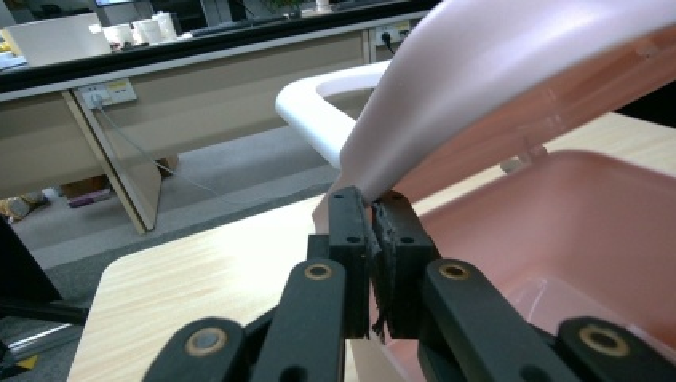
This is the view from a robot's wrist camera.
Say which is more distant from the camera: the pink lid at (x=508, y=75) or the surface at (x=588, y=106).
The surface at (x=588, y=106) is the more distant one.

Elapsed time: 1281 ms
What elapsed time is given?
The elapsed time given is 1281 ms.

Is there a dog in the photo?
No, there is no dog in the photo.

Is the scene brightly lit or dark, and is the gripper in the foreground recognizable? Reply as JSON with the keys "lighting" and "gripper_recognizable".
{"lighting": "bright", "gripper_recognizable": true}

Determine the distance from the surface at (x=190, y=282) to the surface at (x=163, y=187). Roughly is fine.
approx 1752 mm

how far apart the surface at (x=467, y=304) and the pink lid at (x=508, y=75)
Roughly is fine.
47 mm or so.

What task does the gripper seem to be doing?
It seems to be opening or closing the lid of a pink plastic box.

